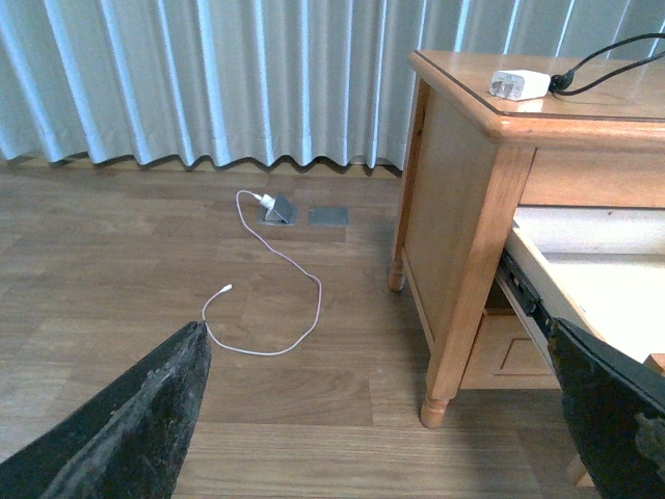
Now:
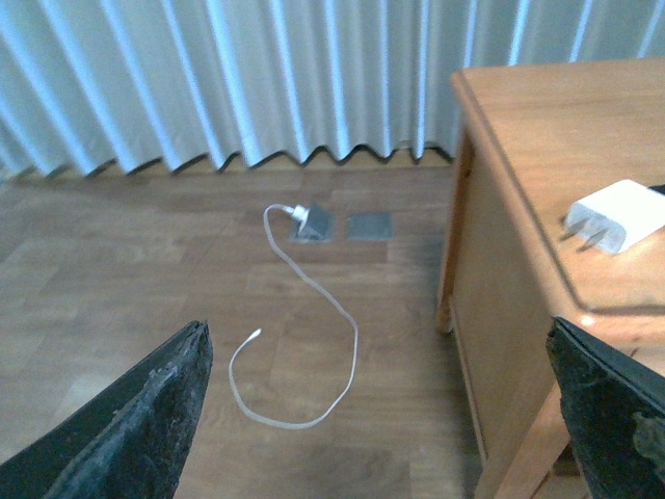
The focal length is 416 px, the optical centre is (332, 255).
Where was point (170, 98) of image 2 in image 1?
[151, 95]
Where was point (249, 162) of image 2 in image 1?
[218, 163]
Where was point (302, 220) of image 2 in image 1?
[269, 207]
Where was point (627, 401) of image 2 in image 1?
on the gripper
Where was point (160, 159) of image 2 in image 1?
[131, 155]
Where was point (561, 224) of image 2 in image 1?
[488, 93]
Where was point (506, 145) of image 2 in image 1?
[451, 73]
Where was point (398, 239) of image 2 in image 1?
[354, 226]
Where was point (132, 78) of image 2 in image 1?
[117, 71]
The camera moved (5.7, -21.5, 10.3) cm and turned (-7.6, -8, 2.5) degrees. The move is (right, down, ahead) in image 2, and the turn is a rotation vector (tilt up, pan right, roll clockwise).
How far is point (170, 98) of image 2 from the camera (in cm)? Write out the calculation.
Same point in image 1: (151, 95)
Lens distortion: small
Corrected for the turn = (151, 95) rotated by (7.6, 8, -2.5) degrees = (200, 45)
Shift in y = 45 - 98 = -53 px
Pixels from centre = 45 - 255 = -210 px
Depth = (focal length × move down - pixels from centre × move ahead) / shift = (416 × (-21.5) - (-210) × 10.3) / (-53) = (-8944 - (-2163)) / (-53) = -6781 / (-53) = 127.9 cm
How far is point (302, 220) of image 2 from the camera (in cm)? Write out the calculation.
Same point in image 1: (269, 207)
Lens distortion: small
Corrected for the turn = (269, 207) rotated by (7.6, 8, -2.5) degrees = (324, 152)
Shift in y = 152 - 220 = -68 px
Pixels from centre = 152 - 255 = -103 px
Depth = (focal length × move down - pixels from centre × move ahead) / shift = (416 × (-21.5) - (-103) × 10.3) / (-68) = (-8944 - (-1060.9)) / (-68) = -7883.1 / (-68) = 115.9 cm
